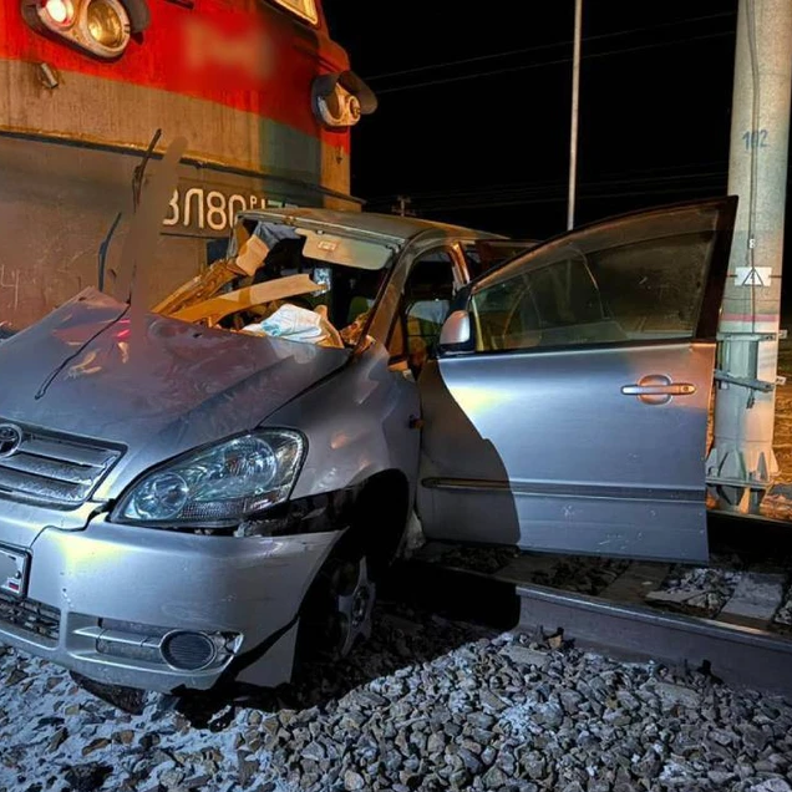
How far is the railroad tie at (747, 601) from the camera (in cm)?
374.3
